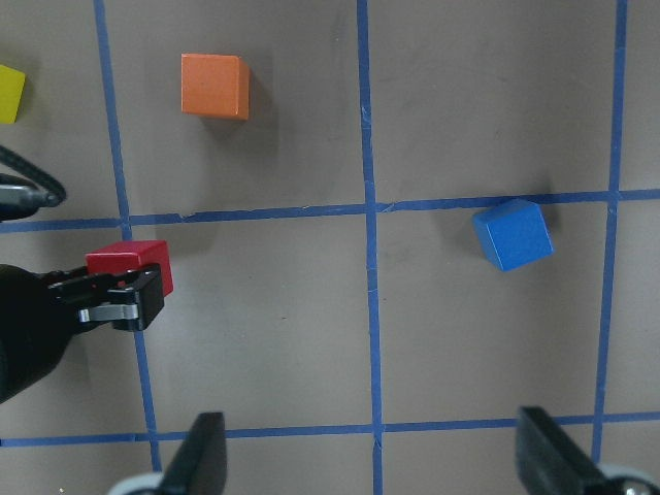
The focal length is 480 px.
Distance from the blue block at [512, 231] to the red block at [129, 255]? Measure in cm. 31.8cm
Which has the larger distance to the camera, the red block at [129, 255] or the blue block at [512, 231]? The blue block
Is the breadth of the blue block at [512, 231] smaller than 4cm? No
